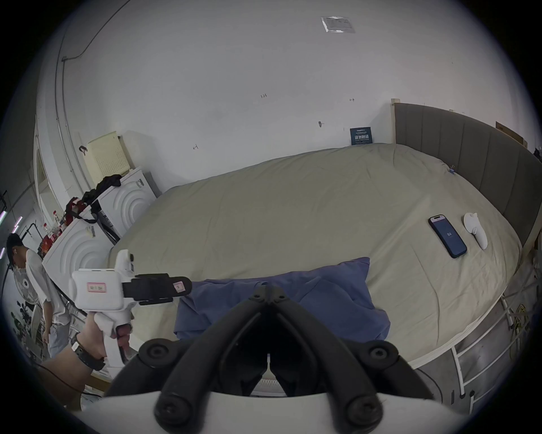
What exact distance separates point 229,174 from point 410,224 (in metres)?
1.070

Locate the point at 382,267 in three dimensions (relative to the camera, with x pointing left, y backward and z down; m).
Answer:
(-0.243, -0.284, 0.108)

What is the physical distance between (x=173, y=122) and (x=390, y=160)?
1542 millimetres

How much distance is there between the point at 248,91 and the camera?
2.881 ft

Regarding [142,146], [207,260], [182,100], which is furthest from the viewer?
[142,146]

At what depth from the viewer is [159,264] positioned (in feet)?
1.573

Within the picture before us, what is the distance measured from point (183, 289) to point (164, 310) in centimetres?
20.4

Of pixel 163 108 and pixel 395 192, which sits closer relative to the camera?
pixel 395 192

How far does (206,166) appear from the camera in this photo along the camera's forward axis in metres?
1.240

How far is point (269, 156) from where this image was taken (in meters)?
1.163

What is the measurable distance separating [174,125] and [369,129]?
154.6 cm

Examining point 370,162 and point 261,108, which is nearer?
point 370,162

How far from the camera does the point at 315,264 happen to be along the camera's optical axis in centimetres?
34.8

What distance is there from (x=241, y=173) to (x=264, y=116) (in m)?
0.448

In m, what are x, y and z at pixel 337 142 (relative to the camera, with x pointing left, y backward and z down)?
(-0.496, -1.048, -0.558)

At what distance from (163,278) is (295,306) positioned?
0.236 meters

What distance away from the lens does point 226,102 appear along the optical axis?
3.043 ft

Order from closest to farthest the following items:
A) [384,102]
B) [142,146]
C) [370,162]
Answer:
[370,162] < [384,102] < [142,146]

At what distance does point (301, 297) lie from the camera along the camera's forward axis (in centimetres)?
24.7

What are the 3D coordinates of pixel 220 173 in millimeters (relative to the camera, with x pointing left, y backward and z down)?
(427, -1274, -365)

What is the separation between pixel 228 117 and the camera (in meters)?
0.999

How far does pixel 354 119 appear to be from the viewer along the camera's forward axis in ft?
3.043
